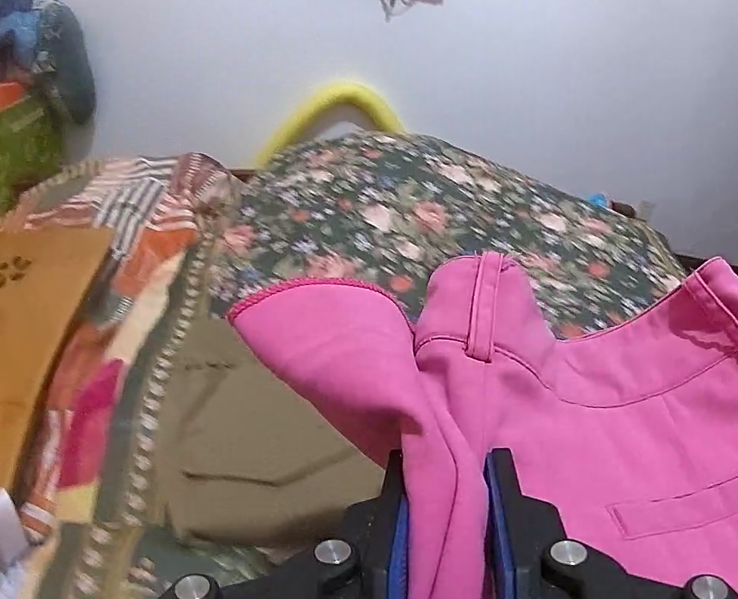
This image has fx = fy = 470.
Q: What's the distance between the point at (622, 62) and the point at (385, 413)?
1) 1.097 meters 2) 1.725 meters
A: 2
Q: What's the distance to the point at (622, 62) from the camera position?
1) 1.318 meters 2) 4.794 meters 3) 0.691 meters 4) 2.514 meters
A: 1
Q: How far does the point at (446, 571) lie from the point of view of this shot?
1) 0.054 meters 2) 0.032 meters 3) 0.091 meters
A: 3
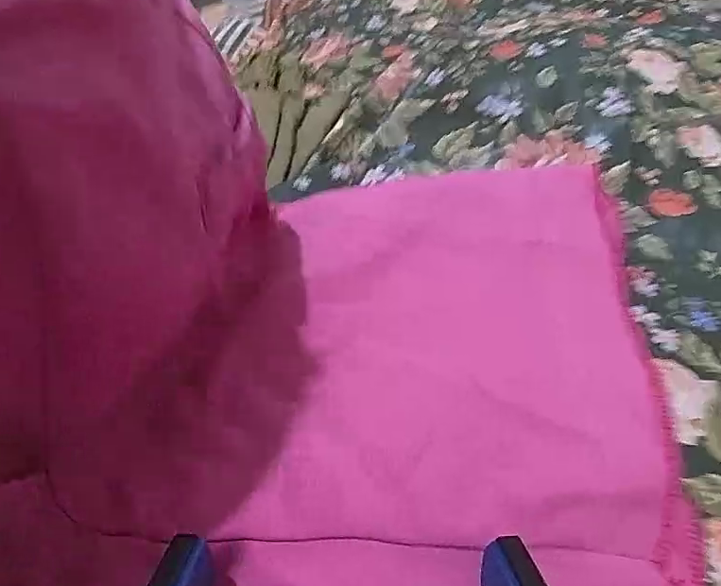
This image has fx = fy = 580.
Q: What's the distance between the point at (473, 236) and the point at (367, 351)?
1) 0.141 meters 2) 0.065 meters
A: 2
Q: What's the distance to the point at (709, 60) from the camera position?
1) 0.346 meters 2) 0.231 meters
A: 1
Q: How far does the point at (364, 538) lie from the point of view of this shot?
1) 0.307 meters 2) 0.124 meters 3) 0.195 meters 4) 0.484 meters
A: 2
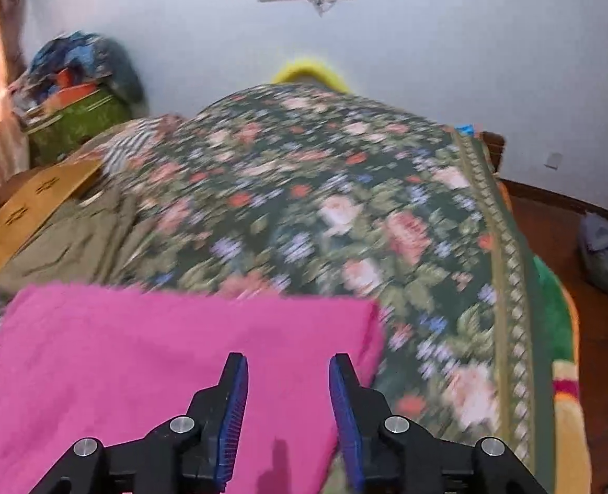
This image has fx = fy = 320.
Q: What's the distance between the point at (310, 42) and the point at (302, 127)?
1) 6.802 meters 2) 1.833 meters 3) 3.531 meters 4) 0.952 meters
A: 4
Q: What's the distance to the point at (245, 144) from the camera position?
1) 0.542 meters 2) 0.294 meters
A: 1
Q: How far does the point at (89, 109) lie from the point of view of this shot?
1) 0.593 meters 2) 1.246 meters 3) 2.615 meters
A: 2
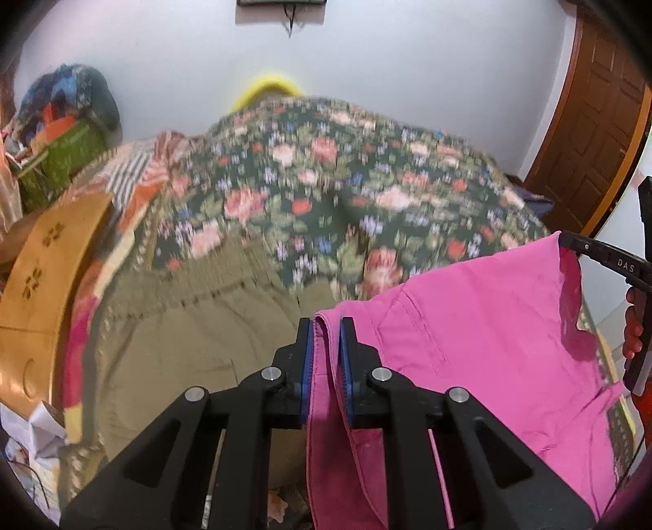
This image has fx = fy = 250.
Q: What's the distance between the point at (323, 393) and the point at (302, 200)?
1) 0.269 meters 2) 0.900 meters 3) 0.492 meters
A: 1
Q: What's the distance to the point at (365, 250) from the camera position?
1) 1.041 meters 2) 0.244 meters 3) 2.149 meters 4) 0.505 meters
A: 2
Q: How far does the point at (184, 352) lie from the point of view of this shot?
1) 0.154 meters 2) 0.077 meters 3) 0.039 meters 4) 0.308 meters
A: 1
